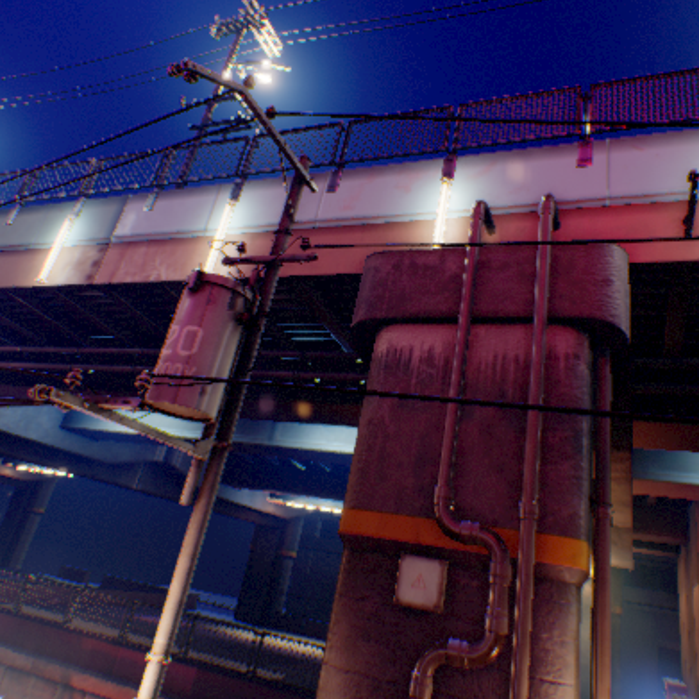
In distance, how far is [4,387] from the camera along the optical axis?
19576mm

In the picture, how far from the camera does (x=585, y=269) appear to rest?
26.1ft

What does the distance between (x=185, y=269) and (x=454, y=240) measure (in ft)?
19.9

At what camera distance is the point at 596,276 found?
25.8 feet

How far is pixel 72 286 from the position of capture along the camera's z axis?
46.7ft

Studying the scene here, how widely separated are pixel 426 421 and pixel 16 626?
20244mm

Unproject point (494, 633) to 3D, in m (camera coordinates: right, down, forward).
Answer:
(1.65, 3.15, 6.55)

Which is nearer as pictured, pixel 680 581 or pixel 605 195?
pixel 605 195

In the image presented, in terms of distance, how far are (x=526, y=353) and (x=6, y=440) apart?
2373 centimetres

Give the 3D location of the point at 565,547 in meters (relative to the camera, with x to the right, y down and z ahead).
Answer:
(2.61, 2.34, 6.85)

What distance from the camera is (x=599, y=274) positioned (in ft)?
25.8

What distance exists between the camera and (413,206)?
1074 cm

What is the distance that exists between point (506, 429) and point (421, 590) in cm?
228

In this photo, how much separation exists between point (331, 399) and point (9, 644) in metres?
16.0

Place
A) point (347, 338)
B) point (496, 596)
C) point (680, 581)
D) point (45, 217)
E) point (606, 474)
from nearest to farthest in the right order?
point (496, 596)
point (606, 474)
point (347, 338)
point (45, 217)
point (680, 581)

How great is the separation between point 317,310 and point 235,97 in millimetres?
7276

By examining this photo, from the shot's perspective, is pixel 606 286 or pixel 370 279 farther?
pixel 370 279

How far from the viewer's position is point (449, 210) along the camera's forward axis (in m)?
10.4

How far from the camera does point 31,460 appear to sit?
25957mm

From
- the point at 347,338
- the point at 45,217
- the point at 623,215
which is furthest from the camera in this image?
the point at 45,217

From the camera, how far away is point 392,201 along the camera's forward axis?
1101 centimetres

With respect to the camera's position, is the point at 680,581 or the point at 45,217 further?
the point at 680,581

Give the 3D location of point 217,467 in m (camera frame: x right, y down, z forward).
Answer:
(-1.57, 1.39, 7.23)
